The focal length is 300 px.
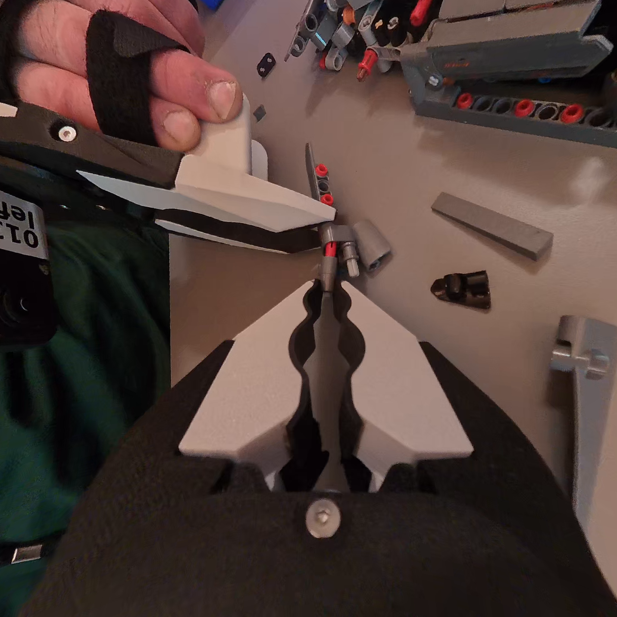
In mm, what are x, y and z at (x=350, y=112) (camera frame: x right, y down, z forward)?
(25, -113, 172)

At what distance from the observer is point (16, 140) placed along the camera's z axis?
11.1cm

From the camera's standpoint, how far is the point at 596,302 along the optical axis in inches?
3.63

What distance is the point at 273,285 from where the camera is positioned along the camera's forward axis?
19.0cm

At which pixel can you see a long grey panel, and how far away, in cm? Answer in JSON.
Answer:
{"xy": [589, 398], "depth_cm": 7.7}

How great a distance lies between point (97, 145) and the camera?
11.3 cm

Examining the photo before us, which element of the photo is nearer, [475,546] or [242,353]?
[475,546]

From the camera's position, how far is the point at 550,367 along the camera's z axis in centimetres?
9.7

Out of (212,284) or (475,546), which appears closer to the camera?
(475,546)

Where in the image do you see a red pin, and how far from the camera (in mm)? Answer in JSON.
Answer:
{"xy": [331, 248], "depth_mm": 141}

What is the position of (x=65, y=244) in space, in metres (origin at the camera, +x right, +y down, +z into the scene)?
(-0.210, -0.056, 0.276)

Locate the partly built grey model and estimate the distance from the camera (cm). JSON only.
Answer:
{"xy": [531, 41], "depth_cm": 8.0}

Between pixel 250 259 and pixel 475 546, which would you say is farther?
pixel 250 259

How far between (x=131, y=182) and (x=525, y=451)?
5.95 inches

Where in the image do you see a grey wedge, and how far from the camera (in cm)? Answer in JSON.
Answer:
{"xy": [492, 231], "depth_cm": 10.9}

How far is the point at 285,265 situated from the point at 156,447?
0.438 feet

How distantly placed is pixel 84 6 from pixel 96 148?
6.2cm

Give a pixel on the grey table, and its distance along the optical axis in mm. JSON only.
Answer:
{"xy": [240, 285], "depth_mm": 210}

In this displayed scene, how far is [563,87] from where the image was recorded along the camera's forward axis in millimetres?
105

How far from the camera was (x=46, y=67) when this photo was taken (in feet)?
0.41

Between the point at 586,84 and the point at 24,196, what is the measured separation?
10.18 inches

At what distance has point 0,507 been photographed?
197 millimetres
